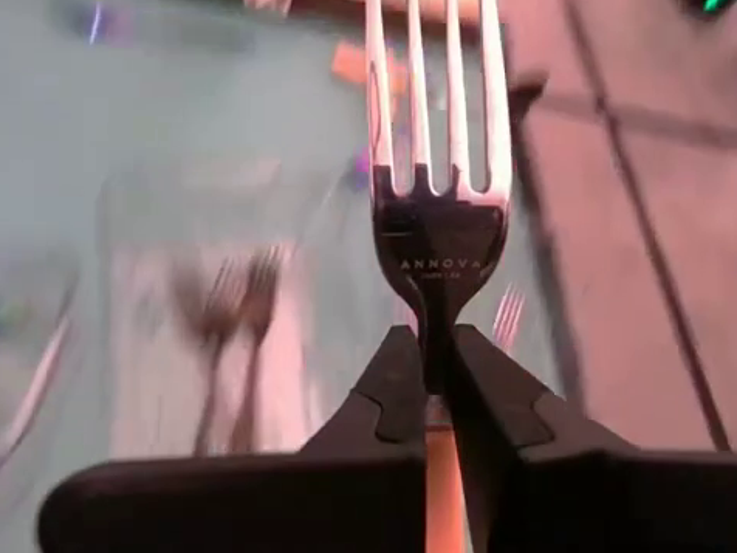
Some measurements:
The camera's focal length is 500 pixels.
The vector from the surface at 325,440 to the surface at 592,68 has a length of 101.3 inches.
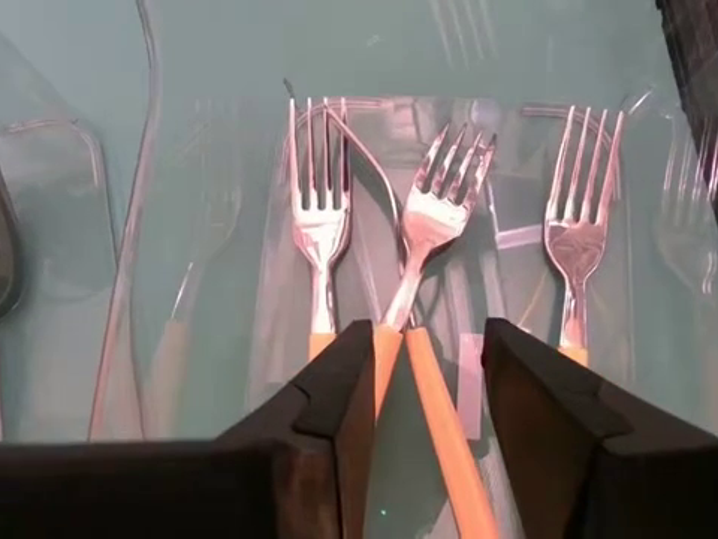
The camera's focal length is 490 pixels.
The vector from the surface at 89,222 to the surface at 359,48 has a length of 5.6 inches.
